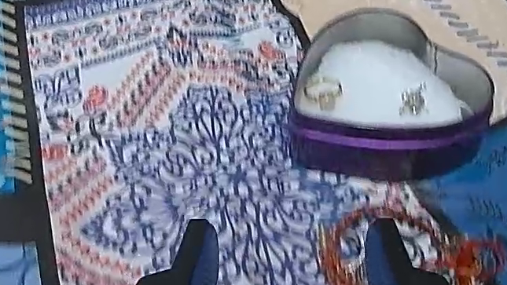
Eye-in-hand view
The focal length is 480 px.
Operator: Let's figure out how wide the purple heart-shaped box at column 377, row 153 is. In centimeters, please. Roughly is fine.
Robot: Close to 10 cm.
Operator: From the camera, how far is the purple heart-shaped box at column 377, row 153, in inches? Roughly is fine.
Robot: About 8 in.
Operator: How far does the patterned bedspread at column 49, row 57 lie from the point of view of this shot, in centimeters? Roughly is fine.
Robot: I'd estimate 26 cm.
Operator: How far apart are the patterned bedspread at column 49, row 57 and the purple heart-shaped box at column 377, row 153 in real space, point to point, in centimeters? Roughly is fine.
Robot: Straight line: 19 cm.
